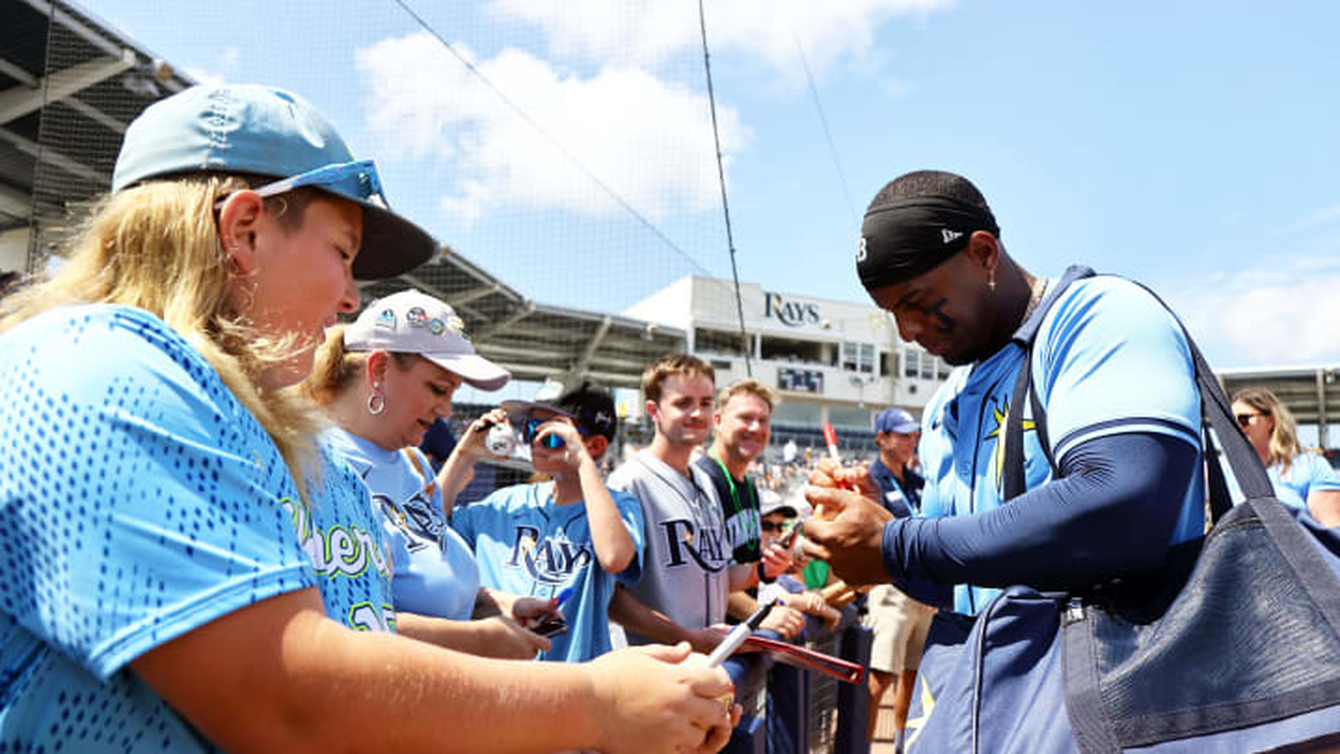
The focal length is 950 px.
check: width of the person holding phone @ column 562, row 522 < 0.2 m? Answer yes or no.
No
how far away is the glasses on face @ column 334, row 181 from the camera in this shot
I need it in metres.
Close to 0.8 m.
